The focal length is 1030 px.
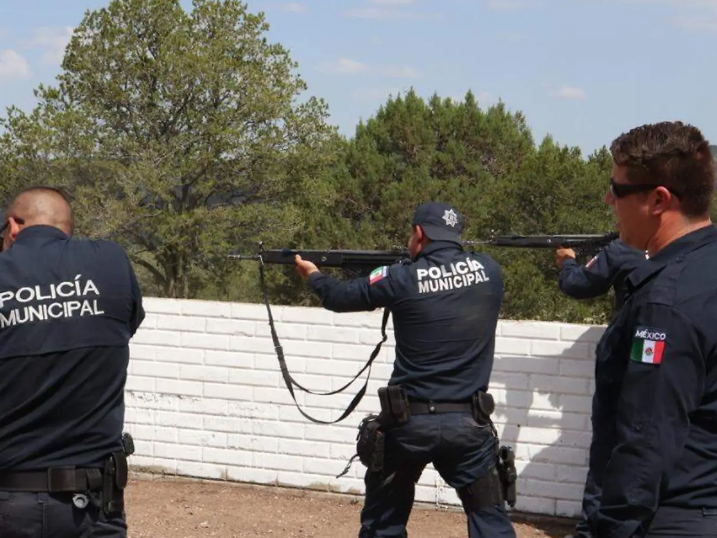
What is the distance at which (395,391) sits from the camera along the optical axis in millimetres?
5306

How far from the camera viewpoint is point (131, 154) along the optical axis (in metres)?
33.5

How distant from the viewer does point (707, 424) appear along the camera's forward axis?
2.69 m

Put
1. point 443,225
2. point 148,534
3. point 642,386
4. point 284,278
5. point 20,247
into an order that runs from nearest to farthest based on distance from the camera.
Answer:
1. point 642,386
2. point 20,247
3. point 443,225
4. point 148,534
5. point 284,278

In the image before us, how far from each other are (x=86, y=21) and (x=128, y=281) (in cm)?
3381

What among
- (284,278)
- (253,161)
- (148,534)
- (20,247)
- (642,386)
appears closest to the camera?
(642,386)

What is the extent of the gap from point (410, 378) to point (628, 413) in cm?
278

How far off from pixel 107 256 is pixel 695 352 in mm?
2182

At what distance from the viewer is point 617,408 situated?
276 cm

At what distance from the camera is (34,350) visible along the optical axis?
3580 mm

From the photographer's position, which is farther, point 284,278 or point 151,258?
point 151,258

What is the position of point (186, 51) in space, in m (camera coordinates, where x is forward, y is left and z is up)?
(34.67, 5.84, 7.39)

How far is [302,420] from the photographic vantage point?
8.48 metres

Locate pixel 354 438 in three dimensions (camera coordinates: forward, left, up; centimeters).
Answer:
(840, 3, -139)

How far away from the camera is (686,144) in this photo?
2.72 m

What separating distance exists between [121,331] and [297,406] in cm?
444

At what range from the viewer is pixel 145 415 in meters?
8.83

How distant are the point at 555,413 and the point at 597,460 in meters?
5.15

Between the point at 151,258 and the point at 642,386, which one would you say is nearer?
the point at 642,386

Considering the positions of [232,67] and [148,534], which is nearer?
[148,534]

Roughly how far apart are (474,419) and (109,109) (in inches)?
1262

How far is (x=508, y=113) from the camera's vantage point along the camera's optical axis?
3790cm

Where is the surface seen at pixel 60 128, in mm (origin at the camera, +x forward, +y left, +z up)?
(33231, 9771, 4618)
